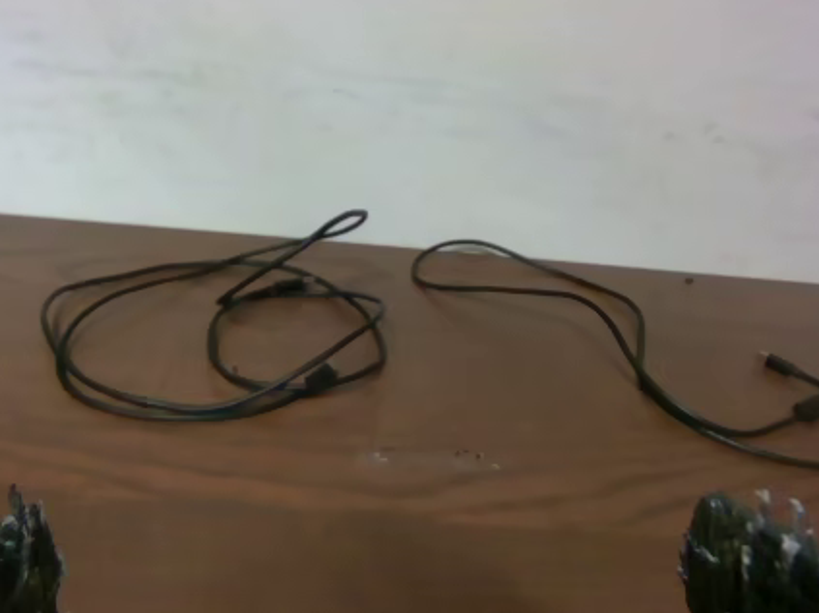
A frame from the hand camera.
Prompt: In this wrist-cam shot, is the small black plug at (814,407) right of the fingers?
Response: yes

Prompt: What's the camera's distance to the small black plug at (814,407)? In cm, please. Leave out the unit.
Response: 40.4

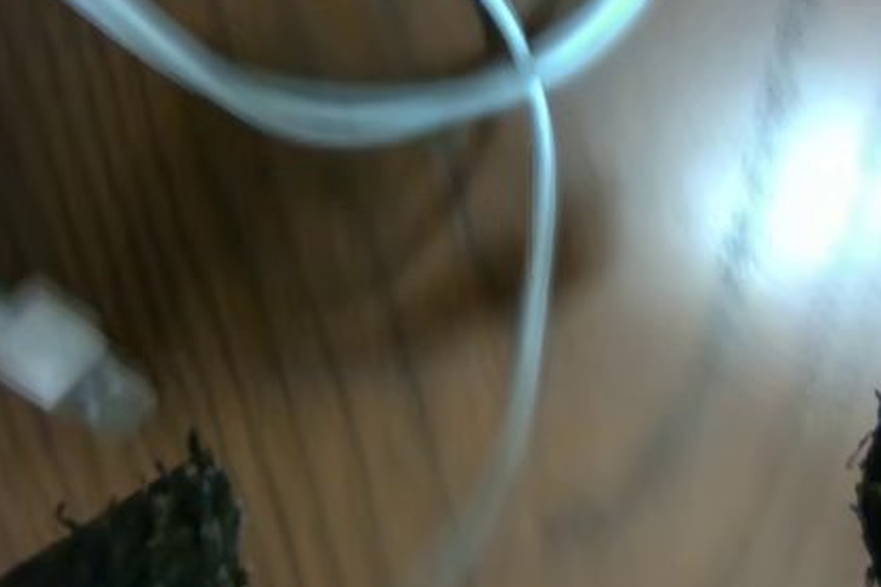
Prompt: In this wrist-cam shot, is the white plug at (50,358) right of the fingers?
Response: no

Prompt: What's the camera's distance to the white plug at (50,358)? In cm, please. Leave out the unit.
Response: 12.2

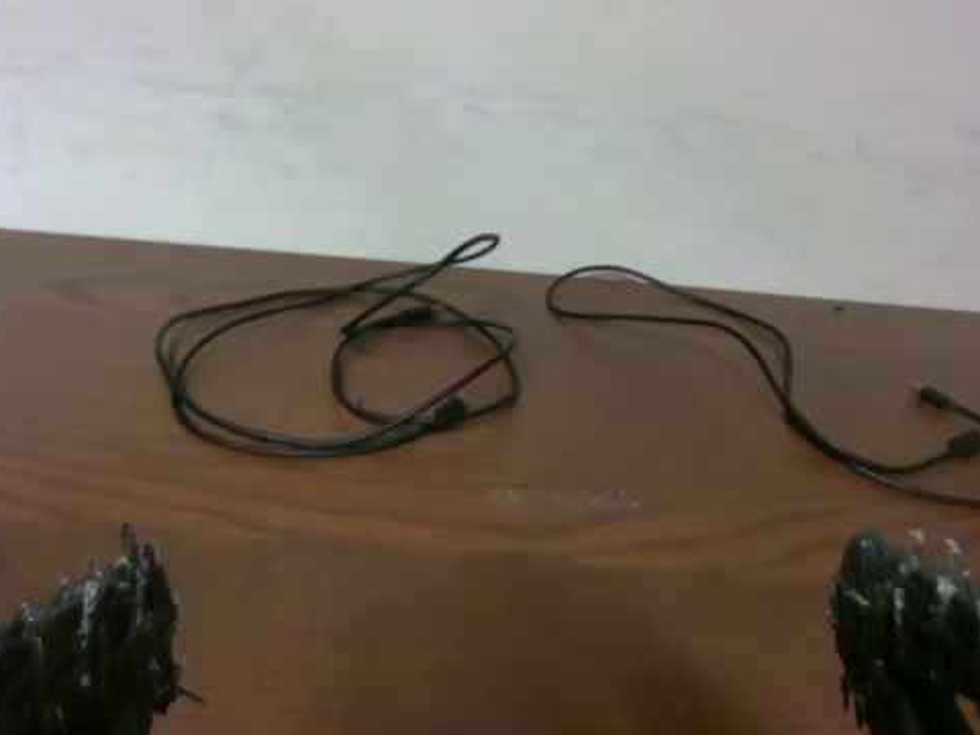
Prompt: In this wrist-cam shot, is the small black plug at (970,442) right of the fingers?
Response: yes

Prompt: What's the camera's distance to the small black plug at (970,442)? In cm, please. Leave out the unit.
Response: 40.4

